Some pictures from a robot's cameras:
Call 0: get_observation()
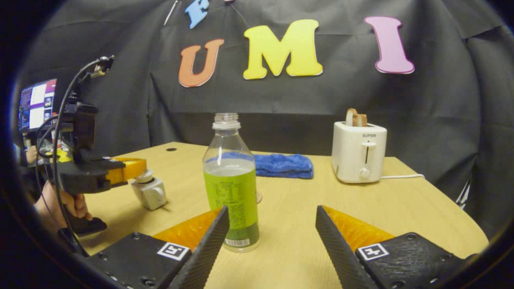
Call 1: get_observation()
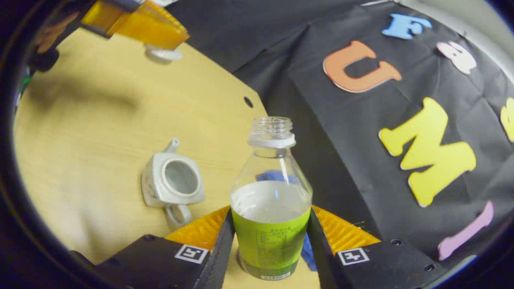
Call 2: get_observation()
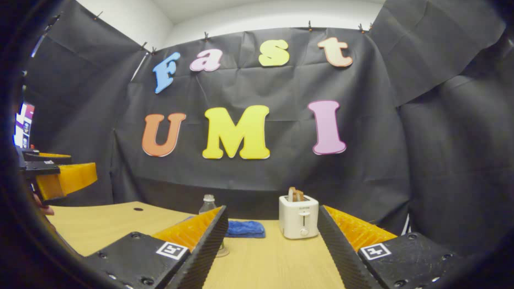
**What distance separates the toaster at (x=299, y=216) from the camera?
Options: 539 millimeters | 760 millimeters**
539 millimeters

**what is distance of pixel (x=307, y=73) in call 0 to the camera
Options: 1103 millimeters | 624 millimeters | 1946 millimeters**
624 millimeters

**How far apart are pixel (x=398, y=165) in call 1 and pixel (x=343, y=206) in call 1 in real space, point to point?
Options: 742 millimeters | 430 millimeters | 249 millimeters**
249 millimeters

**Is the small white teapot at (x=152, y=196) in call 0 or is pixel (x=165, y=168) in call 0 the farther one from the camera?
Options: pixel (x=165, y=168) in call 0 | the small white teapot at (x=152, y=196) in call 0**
pixel (x=165, y=168) in call 0

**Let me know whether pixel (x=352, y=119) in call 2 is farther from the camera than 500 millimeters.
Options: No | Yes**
Yes

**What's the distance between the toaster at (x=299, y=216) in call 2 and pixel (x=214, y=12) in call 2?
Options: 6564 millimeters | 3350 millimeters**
3350 millimeters

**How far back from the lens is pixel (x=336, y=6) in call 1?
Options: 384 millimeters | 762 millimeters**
762 millimeters

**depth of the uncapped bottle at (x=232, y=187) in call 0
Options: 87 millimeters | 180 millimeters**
180 millimeters

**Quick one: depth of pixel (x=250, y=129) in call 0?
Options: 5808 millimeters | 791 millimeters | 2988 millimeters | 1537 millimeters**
791 millimeters

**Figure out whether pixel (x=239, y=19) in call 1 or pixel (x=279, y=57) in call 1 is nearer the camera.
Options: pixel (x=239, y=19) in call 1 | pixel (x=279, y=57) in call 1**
pixel (x=239, y=19) in call 1

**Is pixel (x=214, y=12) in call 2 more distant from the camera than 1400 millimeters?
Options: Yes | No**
Yes

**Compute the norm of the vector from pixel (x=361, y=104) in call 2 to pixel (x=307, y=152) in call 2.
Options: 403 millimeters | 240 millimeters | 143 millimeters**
403 millimeters

